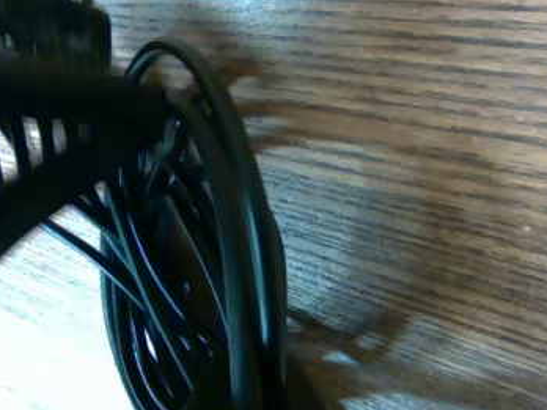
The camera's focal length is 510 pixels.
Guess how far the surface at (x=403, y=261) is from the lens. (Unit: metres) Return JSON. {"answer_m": 0.106}
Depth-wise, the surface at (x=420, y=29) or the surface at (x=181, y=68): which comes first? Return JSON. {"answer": "surface at (x=420, y=29)"}
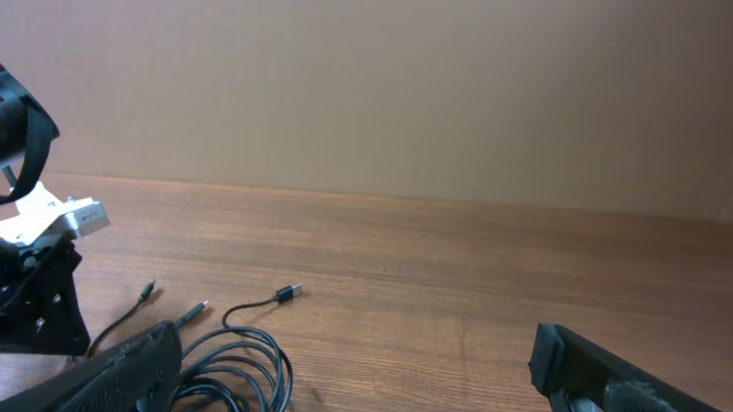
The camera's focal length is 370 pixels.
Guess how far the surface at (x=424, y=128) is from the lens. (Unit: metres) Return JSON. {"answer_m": 0.580}
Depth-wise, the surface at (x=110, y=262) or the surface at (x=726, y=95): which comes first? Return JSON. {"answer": "surface at (x=110, y=262)"}
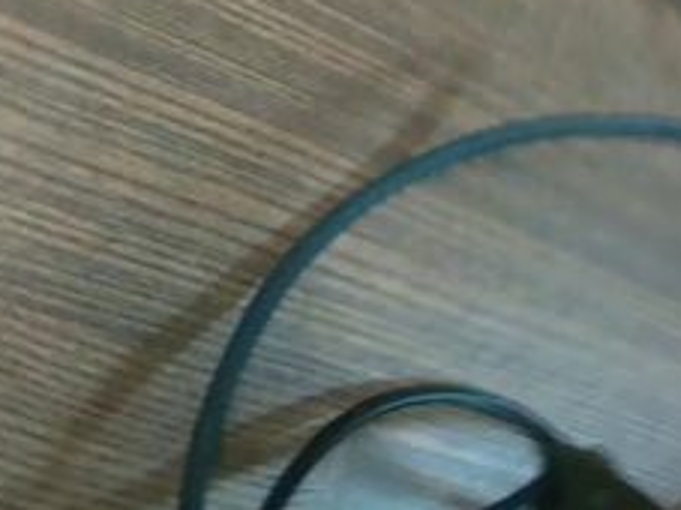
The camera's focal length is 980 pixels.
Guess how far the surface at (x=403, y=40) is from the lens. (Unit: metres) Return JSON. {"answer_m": 0.187}
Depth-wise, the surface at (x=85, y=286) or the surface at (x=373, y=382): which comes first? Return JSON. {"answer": "surface at (x=85, y=286)"}
